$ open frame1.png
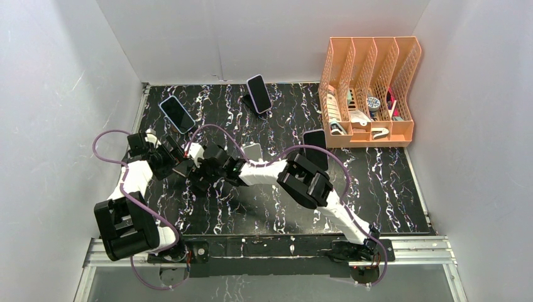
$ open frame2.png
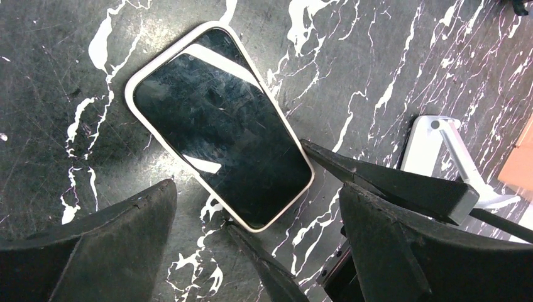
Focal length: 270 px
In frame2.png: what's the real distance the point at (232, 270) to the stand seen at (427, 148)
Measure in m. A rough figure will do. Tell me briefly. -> Roughly 0.26 metres.
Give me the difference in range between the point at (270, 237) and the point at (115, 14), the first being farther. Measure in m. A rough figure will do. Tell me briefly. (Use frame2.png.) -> 0.11 metres more distance.
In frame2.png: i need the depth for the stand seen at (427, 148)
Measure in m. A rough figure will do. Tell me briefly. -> Approximately 0.32 metres.
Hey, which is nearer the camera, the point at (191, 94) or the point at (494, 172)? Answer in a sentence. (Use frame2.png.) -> That would be the point at (191, 94).
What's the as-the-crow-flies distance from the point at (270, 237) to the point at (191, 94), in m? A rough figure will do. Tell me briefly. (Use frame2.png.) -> Approximately 0.15 metres.
